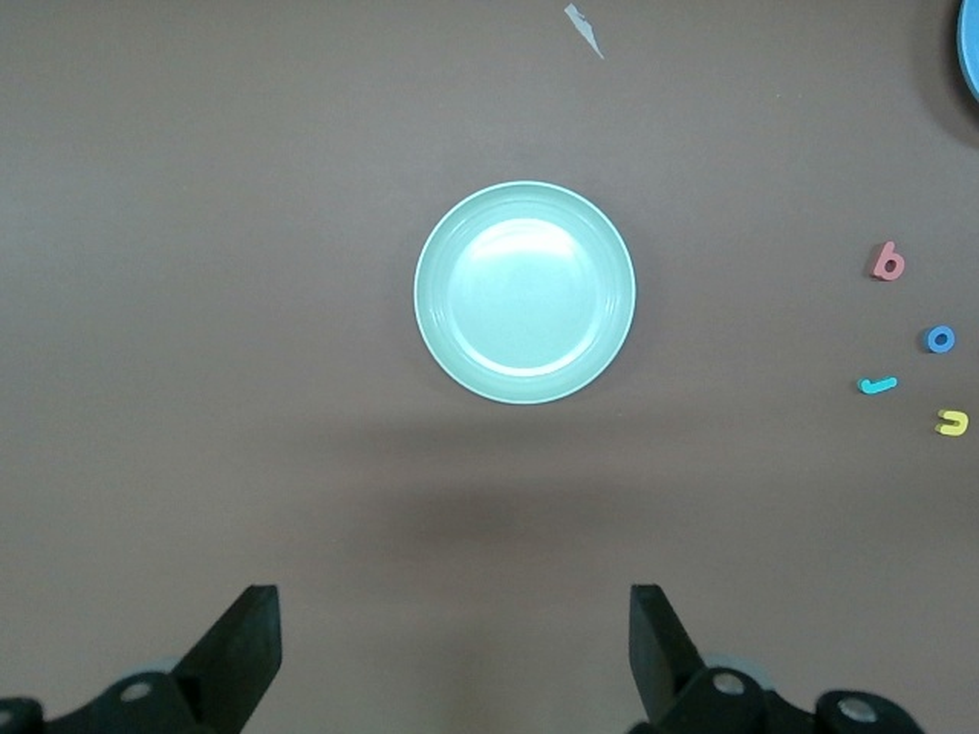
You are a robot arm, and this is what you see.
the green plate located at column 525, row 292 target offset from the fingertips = Right 0.038 meters, then up 0.103 meters, then forward 0.396 meters.
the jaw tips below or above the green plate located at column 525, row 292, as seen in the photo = Below.
